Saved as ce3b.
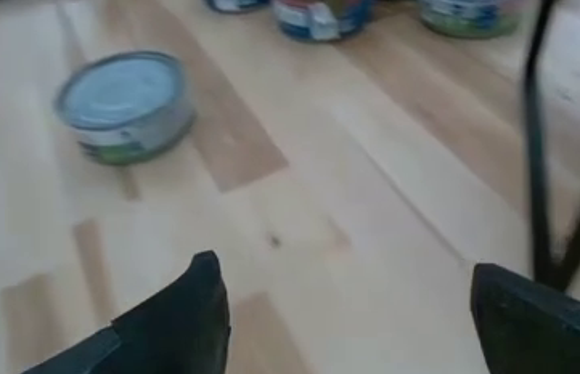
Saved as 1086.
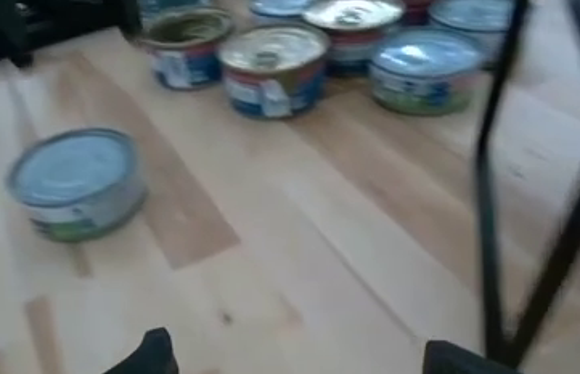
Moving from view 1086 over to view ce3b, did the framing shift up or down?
down
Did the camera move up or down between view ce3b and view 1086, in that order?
up
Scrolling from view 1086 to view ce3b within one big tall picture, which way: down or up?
down
